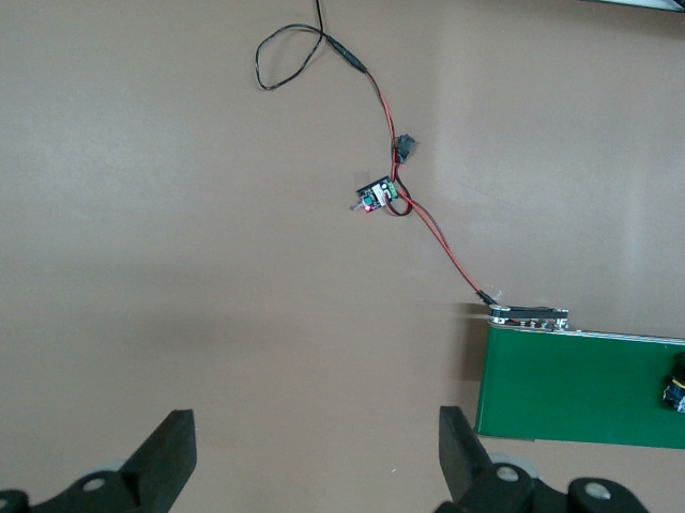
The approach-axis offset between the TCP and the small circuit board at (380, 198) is 42.7 cm.
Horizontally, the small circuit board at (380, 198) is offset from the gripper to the right.
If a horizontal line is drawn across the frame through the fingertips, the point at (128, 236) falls above it.
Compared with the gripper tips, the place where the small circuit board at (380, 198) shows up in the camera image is higher.
